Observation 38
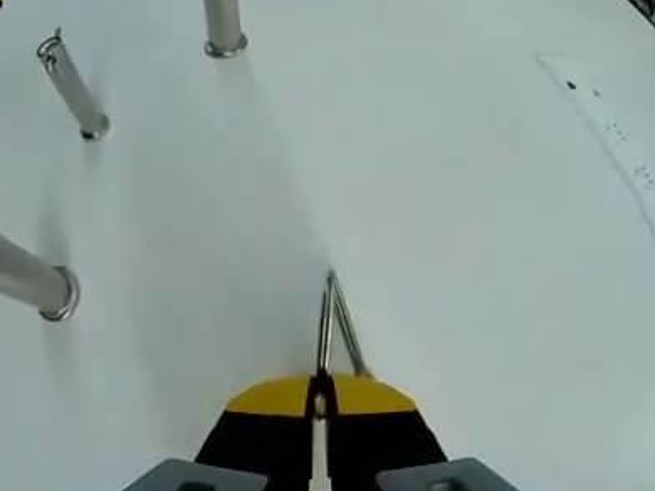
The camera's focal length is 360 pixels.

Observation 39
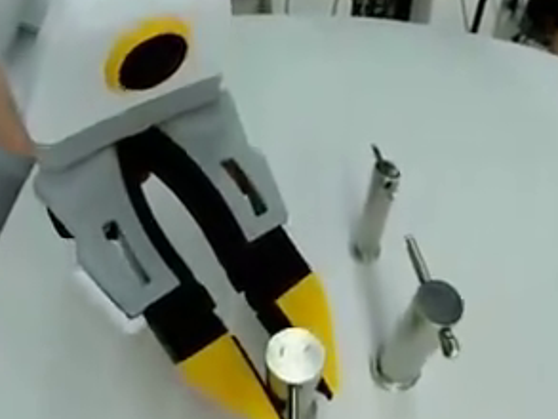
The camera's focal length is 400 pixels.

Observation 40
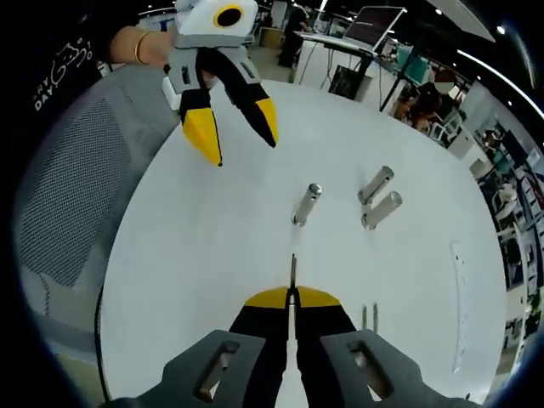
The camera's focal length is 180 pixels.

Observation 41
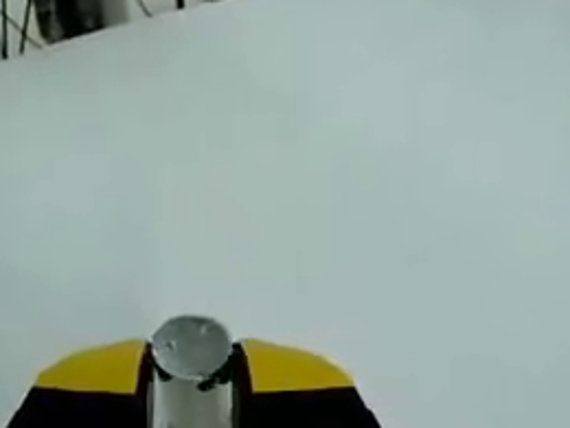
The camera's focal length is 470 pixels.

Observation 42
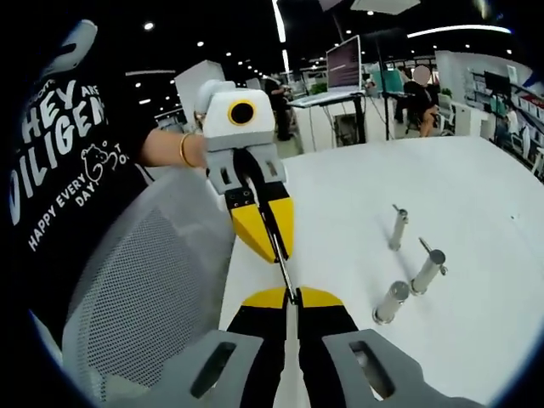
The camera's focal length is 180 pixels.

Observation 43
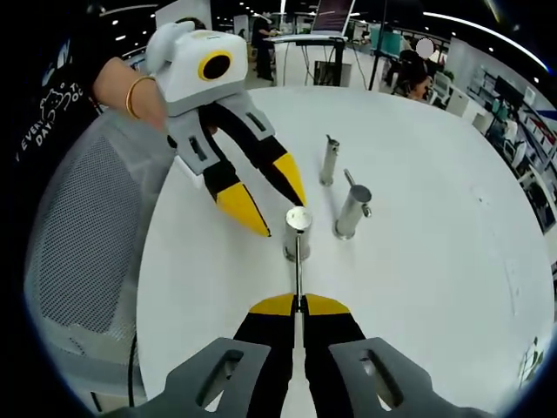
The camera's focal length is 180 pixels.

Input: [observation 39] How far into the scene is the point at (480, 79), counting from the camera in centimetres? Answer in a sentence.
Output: The z-distance from the camera to the point at (480, 79) is 41.3 centimeters.
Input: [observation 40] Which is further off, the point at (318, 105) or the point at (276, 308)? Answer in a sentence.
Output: Checking the point at (318, 105) against the point at (276, 308), the farther from the camera turns out to be the point at (318, 105).
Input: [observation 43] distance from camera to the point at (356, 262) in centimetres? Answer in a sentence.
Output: Looking through the camera, the point at (356, 262) is about 17.5 centimeters away.
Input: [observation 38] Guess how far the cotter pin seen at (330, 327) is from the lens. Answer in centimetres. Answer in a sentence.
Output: The camera depth at the cotter pin seen at (330, 327) is 13.7 centimeters.
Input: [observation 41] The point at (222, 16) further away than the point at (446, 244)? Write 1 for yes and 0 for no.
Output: 1
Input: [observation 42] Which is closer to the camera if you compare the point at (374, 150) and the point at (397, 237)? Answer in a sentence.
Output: When the point at (374, 150) and the point at (397, 237) are compared by distance to the camera, the closer is the point at (397, 237).
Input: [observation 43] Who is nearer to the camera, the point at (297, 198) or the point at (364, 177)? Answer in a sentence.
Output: Depth-wise, of the point at (297, 198) and the point at (364, 177), the nearer is the point at (297, 198).
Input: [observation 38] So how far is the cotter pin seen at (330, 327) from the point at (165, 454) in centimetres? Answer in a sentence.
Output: Going straight from the cotter pin seen at (330, 327) to the point at (165, 454) covers 8.5 centimeters.
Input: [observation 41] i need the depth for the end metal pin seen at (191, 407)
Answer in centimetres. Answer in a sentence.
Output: The camera is separated from the end metal pin seen at (191, 407) by 12.0 centimeters.
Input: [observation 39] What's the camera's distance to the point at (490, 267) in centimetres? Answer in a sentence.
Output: Along the camera's viewing axis, the point at (490, 267) is 22.5 centimeters out.
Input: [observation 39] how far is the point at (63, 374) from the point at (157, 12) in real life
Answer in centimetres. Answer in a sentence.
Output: A string stretched from the point at (157, 12) to the point at (63, 374) would measure 17.4 centimeters.
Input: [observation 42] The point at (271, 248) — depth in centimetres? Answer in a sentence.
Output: The image puts the point at (271, 248) at a depth of 12.0 centimeters.
